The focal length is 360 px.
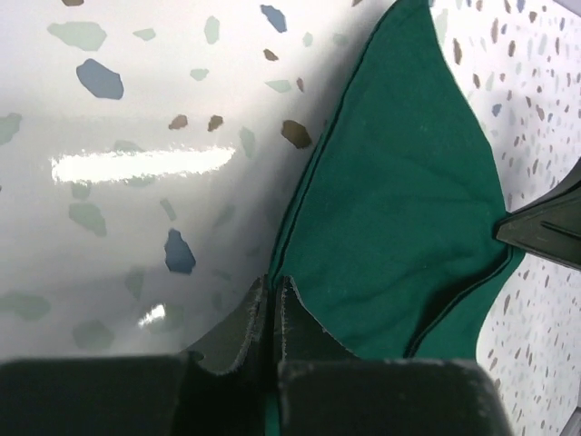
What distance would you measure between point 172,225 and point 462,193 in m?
0.211

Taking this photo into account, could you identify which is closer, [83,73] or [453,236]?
[83,73]

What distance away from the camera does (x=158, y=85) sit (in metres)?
0.139

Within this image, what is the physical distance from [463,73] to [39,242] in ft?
0.991

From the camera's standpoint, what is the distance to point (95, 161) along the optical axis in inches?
5.06

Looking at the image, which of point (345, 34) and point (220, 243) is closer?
point (220, 243)

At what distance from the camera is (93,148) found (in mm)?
128

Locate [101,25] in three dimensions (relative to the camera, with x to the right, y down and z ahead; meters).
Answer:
(-0.069, -0.069, 0.124)

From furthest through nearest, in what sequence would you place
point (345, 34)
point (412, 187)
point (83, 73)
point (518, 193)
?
point (518, 193), point (412, 187), point (345, 34), point (83, 73)

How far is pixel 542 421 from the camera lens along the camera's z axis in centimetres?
57.7

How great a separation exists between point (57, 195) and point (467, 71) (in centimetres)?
29.8

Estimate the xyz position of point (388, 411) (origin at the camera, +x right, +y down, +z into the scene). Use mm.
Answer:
(8, 17, 31)

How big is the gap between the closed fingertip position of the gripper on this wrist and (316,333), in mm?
64

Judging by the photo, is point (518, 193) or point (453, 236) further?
point (518, 193)

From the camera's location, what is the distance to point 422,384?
3.2cm

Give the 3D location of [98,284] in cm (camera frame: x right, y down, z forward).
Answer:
(-7.6, 2.4, 13.4)

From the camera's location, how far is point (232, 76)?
0.518 ft

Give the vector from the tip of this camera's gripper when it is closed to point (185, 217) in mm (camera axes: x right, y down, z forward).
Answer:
(-40, -26, 5)

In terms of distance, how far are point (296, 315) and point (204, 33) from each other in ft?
0.401

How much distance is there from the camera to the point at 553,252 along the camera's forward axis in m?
0.271

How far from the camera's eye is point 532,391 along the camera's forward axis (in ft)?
1.707

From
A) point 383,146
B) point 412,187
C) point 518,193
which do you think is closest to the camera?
point 383,146

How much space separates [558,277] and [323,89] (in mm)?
534

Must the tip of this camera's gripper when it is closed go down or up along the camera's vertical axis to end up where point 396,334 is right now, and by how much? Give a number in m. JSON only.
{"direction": "down", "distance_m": 0.058}

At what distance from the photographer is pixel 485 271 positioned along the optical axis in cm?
29.4

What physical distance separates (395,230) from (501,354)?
300 millimetres

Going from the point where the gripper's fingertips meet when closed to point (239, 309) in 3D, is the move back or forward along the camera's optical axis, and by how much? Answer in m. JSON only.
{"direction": "back", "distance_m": 0.044}
